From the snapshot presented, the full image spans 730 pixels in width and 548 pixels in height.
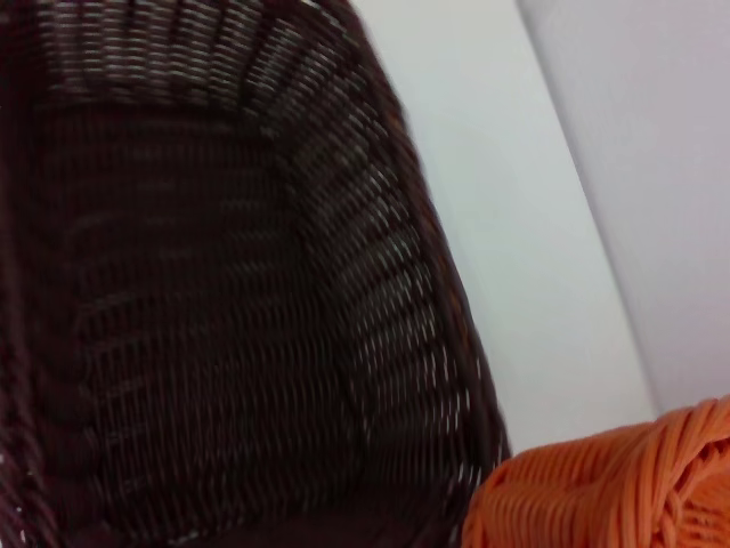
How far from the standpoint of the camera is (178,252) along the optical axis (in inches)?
14.76

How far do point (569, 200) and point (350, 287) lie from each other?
0.25m

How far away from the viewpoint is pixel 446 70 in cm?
54.0

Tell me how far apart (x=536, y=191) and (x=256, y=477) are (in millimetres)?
321

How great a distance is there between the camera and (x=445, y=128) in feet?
1.70

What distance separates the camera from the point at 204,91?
1.355 ft

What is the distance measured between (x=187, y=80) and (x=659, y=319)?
0.39 meters

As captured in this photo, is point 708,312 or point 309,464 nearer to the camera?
point 309,464

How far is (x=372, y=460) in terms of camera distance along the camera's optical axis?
37.8cm

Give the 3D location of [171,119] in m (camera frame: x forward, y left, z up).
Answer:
(0.404, 0.117, 0.091)

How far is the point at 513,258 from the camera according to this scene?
508 mm

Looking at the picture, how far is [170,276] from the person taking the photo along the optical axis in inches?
14.46

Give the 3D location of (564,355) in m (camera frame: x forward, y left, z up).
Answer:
(0.499, -0.138, -0.058)

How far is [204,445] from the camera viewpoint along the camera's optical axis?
1.123ft

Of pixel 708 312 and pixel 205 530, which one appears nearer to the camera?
pixel 205 530

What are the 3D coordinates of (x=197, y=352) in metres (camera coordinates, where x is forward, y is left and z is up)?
(0.359, 0.091, -0.040)

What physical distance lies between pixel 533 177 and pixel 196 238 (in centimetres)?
28.5

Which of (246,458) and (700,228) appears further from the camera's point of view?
(700,228)

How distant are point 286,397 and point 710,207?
33.0 cm

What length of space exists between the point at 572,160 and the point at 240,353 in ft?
1.14

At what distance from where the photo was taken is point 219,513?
1.095 feet
